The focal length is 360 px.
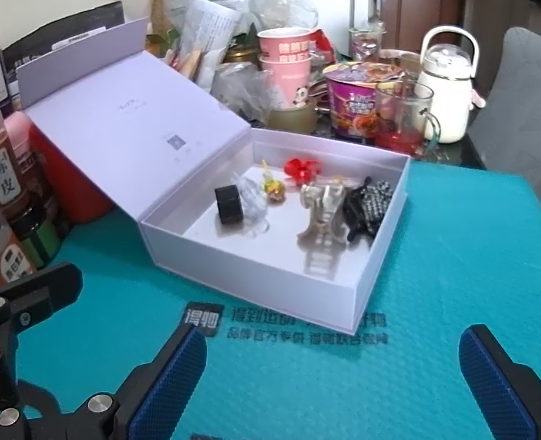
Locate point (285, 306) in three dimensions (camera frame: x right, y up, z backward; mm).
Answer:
(12, -75, -307)

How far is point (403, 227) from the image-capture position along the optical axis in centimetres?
38.5

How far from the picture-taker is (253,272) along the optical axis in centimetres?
29.9

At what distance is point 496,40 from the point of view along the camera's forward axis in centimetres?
241.5

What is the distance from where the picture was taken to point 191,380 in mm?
104

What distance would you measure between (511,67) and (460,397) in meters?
0.878

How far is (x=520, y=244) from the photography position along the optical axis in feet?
1.087

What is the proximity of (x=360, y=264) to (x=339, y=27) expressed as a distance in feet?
2.936

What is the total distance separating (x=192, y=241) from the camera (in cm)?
31.7

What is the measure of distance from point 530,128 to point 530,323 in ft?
1.896

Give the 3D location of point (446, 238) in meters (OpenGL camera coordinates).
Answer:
(0.191, -0.020, -0.361)

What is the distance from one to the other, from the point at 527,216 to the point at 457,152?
202 millimetres

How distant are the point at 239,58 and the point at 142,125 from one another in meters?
0.317

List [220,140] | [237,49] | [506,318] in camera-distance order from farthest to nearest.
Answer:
[237,49], [220,140], [506,318]

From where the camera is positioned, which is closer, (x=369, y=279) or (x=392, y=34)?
(x=369, y=279)

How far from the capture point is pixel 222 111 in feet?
1.576

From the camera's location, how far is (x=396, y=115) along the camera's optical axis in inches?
18.24

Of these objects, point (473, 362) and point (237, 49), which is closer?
point (473, 362)

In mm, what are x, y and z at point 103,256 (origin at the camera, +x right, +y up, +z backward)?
(-202, -42, -400)

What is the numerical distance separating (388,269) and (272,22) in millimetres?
639

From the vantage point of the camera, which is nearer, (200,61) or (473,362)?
(473,362)

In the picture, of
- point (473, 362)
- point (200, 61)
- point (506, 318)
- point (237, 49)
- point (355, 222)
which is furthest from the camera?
point (237, 49)

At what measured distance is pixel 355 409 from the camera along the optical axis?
0.769 feet
